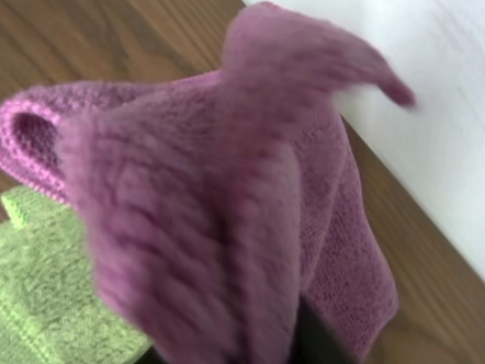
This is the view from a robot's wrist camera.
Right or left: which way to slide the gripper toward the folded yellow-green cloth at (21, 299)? left
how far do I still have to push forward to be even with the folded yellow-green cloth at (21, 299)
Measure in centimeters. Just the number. 2.6
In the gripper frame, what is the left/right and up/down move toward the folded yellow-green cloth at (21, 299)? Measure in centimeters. left by 8.1, then down by 2.4
